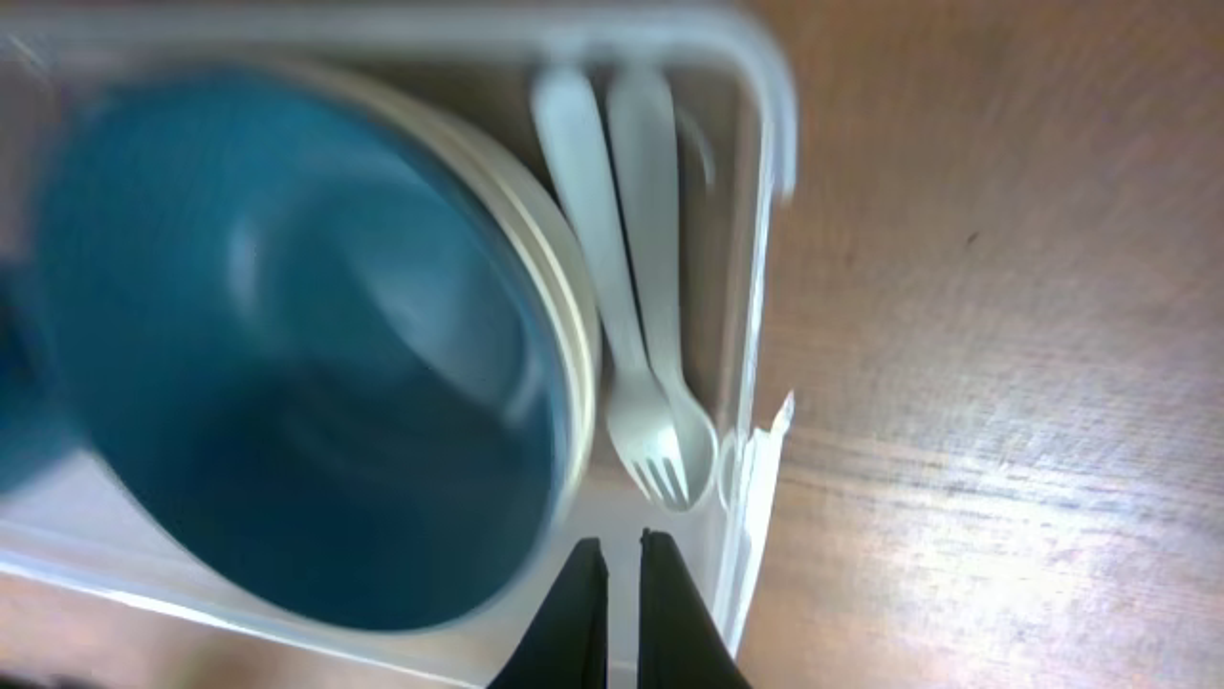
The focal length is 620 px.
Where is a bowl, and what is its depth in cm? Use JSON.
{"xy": [308, 355], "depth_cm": 23.6}
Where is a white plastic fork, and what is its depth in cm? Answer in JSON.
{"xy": [639, 420], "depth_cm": 22.8}
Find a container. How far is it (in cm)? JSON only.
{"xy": [461, 54], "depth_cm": 21.0}
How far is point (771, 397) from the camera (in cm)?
23.4
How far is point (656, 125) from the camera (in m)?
0.200
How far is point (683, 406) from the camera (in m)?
0.230
